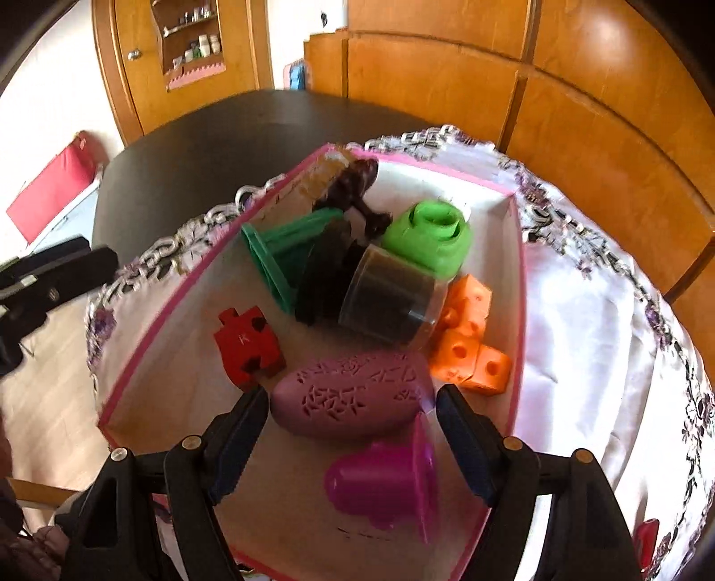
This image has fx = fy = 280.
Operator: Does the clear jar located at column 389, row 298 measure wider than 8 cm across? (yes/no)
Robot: no
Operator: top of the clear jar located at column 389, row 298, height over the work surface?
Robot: 4.9 cm
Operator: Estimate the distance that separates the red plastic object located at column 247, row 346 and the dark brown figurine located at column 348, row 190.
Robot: 11.6 cm
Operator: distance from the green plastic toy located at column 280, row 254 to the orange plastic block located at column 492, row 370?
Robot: 13.0 cm
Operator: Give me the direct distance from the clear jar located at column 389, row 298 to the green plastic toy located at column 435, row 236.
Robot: 5.7 cm
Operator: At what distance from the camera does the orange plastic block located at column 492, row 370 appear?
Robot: 12.4 cm
